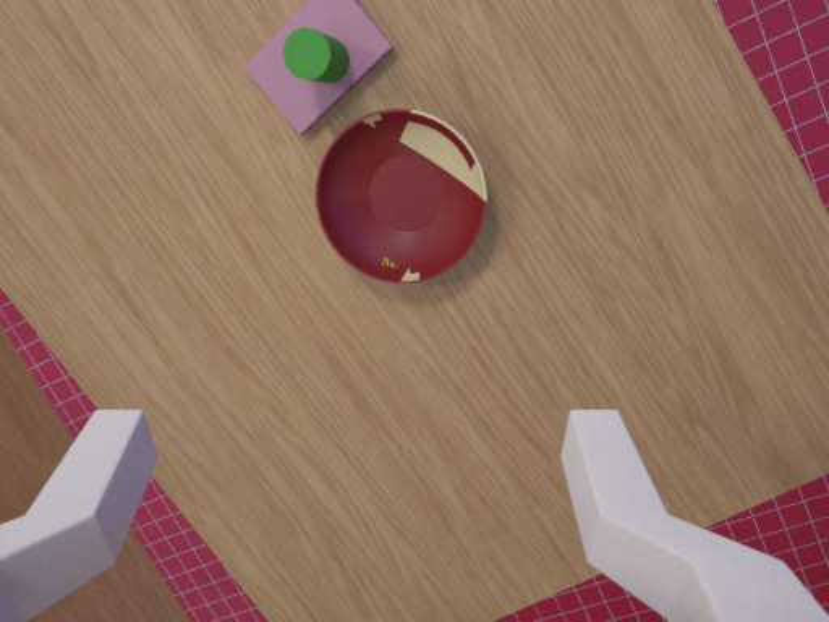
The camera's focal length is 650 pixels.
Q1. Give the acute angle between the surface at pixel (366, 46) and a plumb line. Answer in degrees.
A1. 90

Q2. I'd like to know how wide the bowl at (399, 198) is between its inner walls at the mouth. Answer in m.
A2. 0.08

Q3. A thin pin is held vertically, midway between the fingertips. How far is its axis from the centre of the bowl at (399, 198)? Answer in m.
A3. 0.04

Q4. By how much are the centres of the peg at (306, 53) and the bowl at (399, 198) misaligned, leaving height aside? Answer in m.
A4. 0.08

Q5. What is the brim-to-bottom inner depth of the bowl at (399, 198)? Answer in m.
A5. 0.02

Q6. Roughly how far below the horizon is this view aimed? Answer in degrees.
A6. 71

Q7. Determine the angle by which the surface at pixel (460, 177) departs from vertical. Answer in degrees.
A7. 53

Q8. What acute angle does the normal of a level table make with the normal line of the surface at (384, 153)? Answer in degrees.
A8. 30

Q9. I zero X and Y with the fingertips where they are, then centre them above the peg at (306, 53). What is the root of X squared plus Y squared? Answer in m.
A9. 0.11

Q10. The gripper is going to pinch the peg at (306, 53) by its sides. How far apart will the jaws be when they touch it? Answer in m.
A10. 0.02

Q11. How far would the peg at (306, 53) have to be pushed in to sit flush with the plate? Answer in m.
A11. 0.04

